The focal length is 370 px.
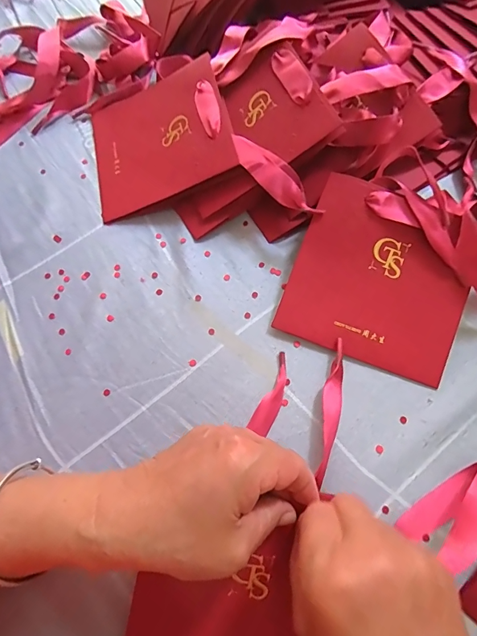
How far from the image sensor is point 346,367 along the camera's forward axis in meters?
0.297

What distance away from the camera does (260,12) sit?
1.366 ft

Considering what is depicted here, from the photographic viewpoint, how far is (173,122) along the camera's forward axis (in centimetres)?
35.8

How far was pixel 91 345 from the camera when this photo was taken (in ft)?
1.006

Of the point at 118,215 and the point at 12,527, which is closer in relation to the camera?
the point at 12,527

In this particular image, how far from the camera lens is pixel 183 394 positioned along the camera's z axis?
0.956 feet

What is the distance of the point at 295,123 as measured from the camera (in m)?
0.317

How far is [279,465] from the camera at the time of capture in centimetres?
20.2

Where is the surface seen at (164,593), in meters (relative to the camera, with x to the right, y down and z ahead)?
(-0.046, 0.172, 0.233)

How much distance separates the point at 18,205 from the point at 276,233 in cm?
24.7

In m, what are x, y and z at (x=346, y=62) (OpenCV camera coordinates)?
(0.099, -0.235, 0.345)

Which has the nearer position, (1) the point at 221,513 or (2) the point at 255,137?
(1) the point at 221,513

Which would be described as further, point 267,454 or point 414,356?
point 414,356

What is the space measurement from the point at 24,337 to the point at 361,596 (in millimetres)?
291

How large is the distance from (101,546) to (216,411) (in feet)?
0.416

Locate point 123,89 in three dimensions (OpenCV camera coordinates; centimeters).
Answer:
(-12.3, -24.5, 40.1)

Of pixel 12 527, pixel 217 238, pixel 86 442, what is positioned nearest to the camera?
pixel 12 527

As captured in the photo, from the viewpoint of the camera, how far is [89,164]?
0.378 m

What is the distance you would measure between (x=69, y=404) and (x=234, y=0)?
0.434m

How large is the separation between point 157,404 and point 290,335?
0.119m

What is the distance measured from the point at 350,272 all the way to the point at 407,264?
0.047 m

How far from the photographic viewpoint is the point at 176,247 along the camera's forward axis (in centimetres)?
33.9

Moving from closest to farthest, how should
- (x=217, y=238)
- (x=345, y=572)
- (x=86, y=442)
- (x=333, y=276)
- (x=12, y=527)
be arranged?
(x=345, y=572) < (x=12, y=527) < (x=86, y=442) < (x=333, y=276) < (x=217, y=238)
